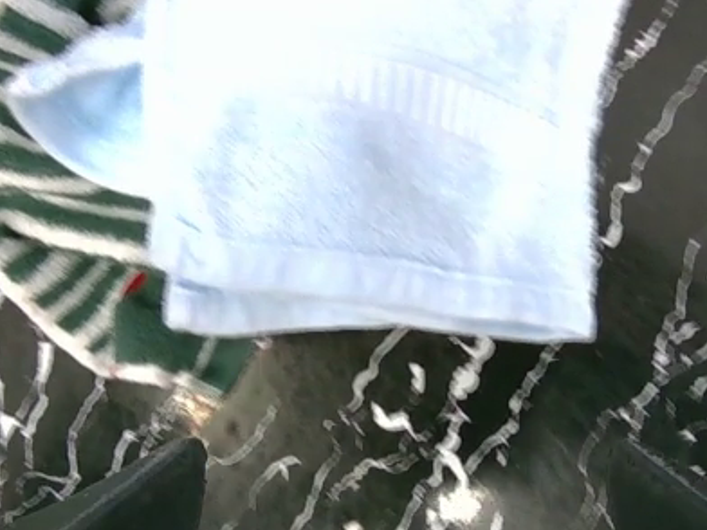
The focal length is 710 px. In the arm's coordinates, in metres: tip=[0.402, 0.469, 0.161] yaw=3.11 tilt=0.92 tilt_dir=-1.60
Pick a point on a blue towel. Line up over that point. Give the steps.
Blue towel: at (350, 112)
Where the gripper would land: (409, 430)
Error right in the picture ≈ -0.017 m
Error up in the picture ≈ 0.105 m
Picture right, in the arm's axes = (cos(yaw), sin(yaw)) = (cos(3.11), sin(3.11)) = (-1.000, 0.032)
Picture up, in the arm's axes = (-sin(yaw), cos(yaw)) = (-0.032, -1.000)
Move = error right × picture right + error up × picture up = -0.017 × (-1.000, 0.032) + 0.105 × (-0.032, -1.000) = (0.014, -0.106) m
New position = tip + move = (0.402, 0.469) + (0.014, -0.106) = (0.416, 0.363) m
Length of the move = √(0.014² + (-0.106)²) = 0.107 m
Lined up before the move (within 0.02 m)? 0.107 ≥ 0.02, so no
